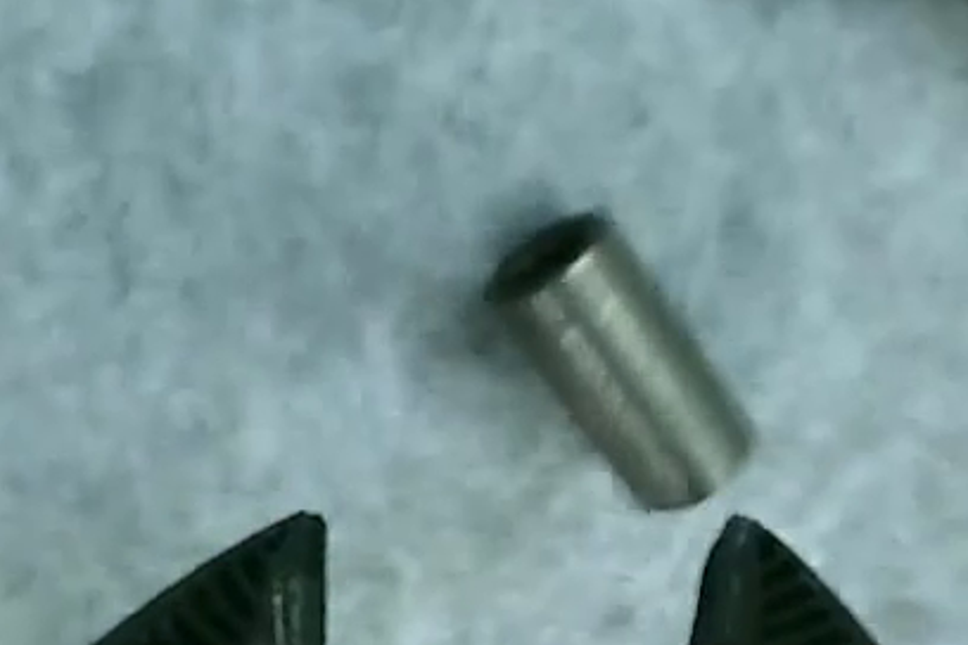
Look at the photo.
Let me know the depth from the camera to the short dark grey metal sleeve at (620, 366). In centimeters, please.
I'd say 12.2 centimeters.
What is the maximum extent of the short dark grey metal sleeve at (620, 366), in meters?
Around 0.038 meters, longest side.
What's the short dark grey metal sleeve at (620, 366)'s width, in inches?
About 0.7 inches across.
